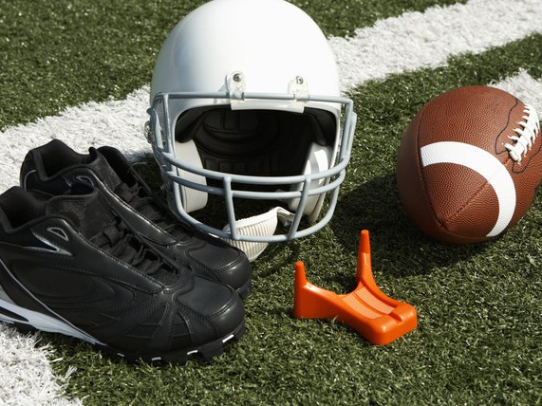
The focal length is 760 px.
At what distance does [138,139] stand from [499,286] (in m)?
1.50

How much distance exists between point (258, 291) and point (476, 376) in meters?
0.67

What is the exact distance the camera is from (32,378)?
1905 mm

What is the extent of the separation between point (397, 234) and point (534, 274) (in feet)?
1.46

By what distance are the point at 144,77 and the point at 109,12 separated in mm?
697

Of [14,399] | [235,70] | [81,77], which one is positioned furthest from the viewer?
[81,77]

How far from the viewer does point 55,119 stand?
3.10m

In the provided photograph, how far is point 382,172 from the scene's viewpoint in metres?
2.84

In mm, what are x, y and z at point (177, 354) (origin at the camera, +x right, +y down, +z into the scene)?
(-240, 390, 1952)

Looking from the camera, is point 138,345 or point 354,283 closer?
point 138,345

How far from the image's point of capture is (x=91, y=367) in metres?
1.95

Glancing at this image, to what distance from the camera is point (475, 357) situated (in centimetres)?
202

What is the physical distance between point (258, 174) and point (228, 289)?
661mm

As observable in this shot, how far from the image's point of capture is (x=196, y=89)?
7.42 ft

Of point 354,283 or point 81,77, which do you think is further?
point 81,77

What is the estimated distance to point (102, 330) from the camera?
6.41 feet

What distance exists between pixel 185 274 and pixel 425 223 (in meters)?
0.77

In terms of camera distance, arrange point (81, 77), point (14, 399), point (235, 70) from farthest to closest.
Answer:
point (81, 77), point (235, 70), point (14, 399)

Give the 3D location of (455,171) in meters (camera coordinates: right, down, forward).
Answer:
(0.55, -0.09, 2.27)

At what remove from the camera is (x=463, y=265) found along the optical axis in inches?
93.6

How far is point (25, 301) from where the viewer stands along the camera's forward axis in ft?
6.54

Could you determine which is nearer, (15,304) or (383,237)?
(15,304)

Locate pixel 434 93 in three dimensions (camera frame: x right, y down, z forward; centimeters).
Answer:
(72, -48, 335)
